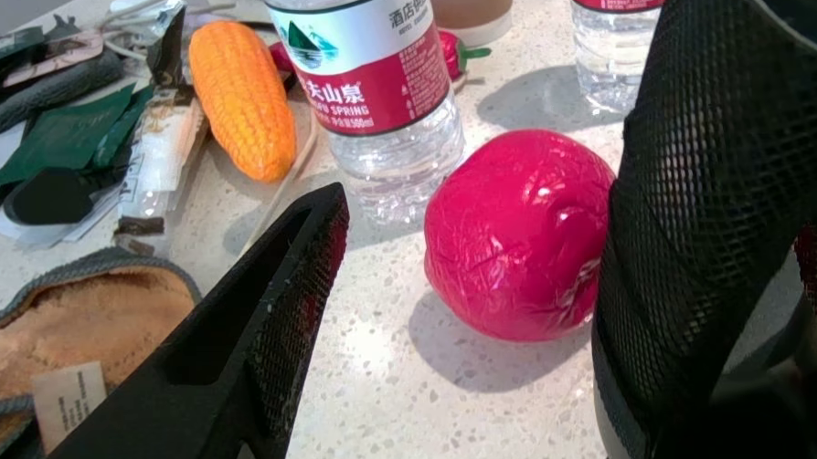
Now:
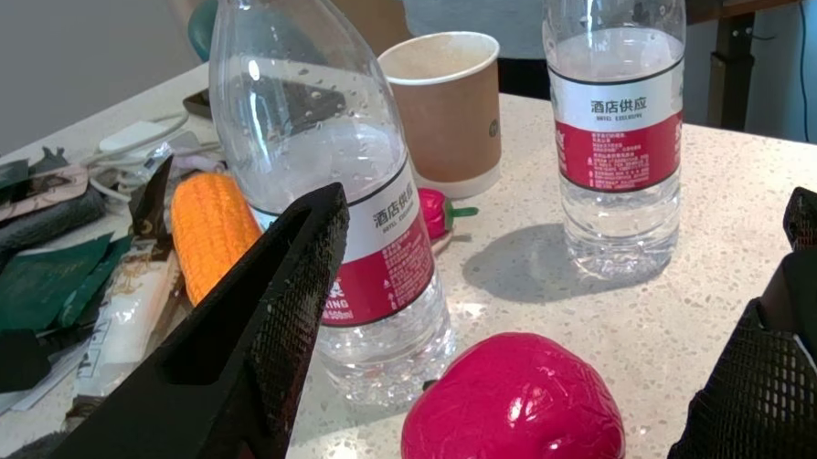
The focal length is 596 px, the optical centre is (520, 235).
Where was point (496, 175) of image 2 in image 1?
[508, 23]
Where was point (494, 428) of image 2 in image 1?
[510, 198]
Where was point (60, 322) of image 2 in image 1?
[96, 163]
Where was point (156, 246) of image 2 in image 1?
[178, 93]
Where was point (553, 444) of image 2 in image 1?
[564, 214]
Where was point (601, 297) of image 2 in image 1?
[613, 127]
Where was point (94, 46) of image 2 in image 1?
out of view
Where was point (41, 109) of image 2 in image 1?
[42, 4]
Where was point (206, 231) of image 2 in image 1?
[226, 72]
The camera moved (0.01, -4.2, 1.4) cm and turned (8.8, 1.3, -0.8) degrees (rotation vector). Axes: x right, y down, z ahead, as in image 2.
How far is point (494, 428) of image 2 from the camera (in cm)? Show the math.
In image 1: (510, 198)
Lens distortion: small
Corrected for the turn = (510, 198) rotated by (-8.8, -1.3, 0.8) degrees = (496, 290)
Parallax in y = 290 - 428 = -138 px
Pixels from centre = 290 - 235 = 55 px
Depth = (focal length · move down - pixels from centre · move ahead) / parallax = (596 · (-4.2) - 55 · 1.4) / (-138) = (-2503.2 - 77) / (-138) = -2580.2 / (-138) = 18.7 cm
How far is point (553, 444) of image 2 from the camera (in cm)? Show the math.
In image 1: (564, 214)
Lens distortion: small
Corrected for the turn = (564, 214) rotated by (-8.8, -1.3, 0.8) degrees = (550, 306)
Parallax in y = 306 - 444 = -138 px
Pixels from centre = 306 - 235 = 71 px
Depth = (focal length · move down - pixels from centre · move ahead) / parallax = (596 · (-4.2) - 71 · 1.4) / (-138) = (-2503.2 - 99.4) / (-138) = -2602.6 / (-138) = 18.9 cm
